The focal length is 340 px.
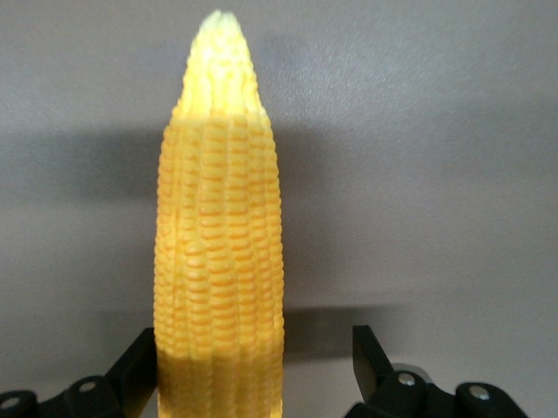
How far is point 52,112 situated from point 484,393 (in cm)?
17.7

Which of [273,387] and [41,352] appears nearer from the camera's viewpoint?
[273,387]

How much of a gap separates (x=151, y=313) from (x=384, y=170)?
0.397 feet

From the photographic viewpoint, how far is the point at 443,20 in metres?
0.126

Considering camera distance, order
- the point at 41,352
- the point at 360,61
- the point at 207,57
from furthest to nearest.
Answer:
the point at 41,352
the point at 360,61
the point at 207,57

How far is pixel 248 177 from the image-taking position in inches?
4.38

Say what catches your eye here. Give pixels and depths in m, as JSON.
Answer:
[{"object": "corn", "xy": [218, 218], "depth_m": 0.109}]

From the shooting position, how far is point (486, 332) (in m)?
0.159

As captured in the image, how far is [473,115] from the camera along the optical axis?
0.135 meters

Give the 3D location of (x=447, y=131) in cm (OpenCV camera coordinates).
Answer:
(6.8, -3.2, 13.6)

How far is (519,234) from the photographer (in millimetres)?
147

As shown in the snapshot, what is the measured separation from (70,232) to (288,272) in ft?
0.313

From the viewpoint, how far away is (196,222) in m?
0.109

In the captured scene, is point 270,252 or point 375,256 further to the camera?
point 375,256

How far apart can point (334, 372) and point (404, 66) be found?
140 mm

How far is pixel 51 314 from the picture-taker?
6.01 inches

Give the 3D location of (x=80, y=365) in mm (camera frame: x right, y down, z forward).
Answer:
(-96, 74, 159)

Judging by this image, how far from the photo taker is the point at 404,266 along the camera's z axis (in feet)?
0.492
